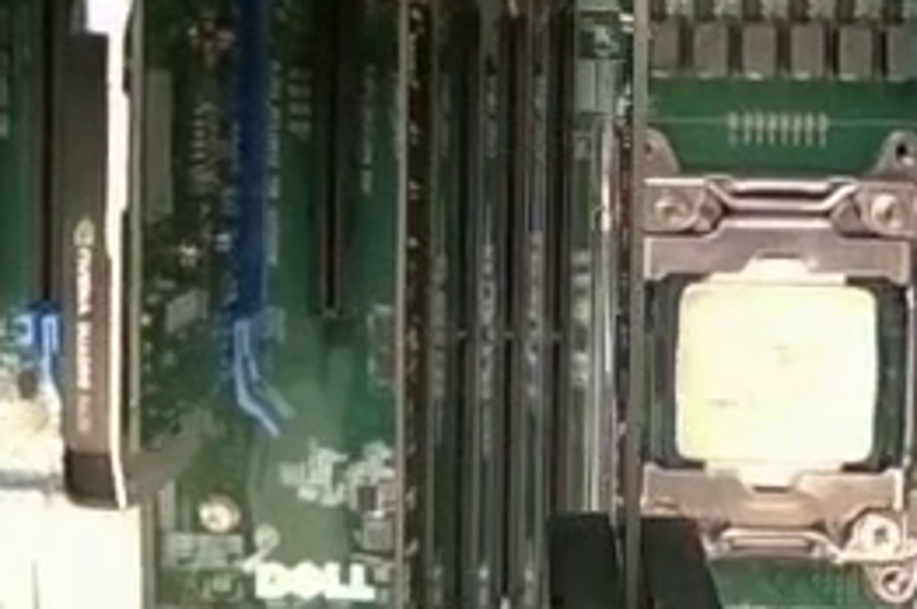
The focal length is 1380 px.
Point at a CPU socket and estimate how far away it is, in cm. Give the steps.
Pixel: (796, 292)
Opposite edges: (799, 180), (799, 561)
Span in pixels = 561 - 180 = 381 px
Physical span: about 8.3 cm
Distance from the camera = focal length * physical span / span in pixels = 1380 * 8.3 / 381 = 30.1 cm
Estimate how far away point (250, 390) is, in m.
0.29
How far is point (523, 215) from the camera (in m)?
0.30
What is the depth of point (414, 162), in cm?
29.7
